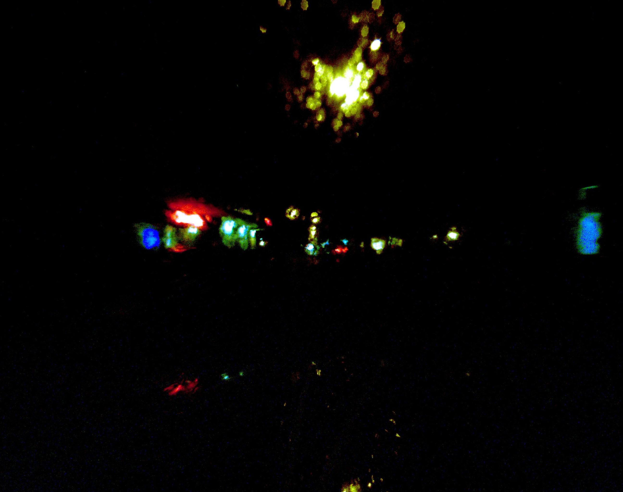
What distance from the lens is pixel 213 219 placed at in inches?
616

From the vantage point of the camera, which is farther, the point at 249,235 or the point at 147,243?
the point at 249,235

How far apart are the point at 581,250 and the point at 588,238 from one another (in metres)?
0.55

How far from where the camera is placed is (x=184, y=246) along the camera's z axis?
13183 mm

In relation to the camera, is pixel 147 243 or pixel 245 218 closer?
pixel 147 243

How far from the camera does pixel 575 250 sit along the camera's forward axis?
815 centimetres

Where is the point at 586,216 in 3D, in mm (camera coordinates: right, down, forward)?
(8340, -961, 6669)

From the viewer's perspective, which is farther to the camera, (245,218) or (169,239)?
(245,218)

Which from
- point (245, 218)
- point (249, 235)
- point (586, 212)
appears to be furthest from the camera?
point (249, 235)

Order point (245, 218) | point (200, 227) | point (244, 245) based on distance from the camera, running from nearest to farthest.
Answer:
point (200, 227)
point (245, 218)
point (244, 245)

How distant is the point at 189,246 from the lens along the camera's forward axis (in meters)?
14.4

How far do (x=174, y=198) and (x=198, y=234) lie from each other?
5997mm

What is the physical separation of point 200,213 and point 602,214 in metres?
17.0

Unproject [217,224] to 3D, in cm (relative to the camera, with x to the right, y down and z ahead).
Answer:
(-724, -182, 1660)

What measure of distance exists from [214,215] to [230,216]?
1.31 meters

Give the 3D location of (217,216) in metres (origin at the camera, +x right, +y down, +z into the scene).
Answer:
(-6.42, -2.12, 14.70)

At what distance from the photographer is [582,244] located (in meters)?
8.12

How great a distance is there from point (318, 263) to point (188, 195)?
40.6 ft

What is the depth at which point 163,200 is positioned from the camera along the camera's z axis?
9.48 meters

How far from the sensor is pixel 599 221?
684 centimetres

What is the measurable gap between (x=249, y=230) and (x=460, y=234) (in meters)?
19.4

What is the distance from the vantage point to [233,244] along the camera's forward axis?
1980 centimetres

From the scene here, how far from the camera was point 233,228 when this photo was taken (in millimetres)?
19915
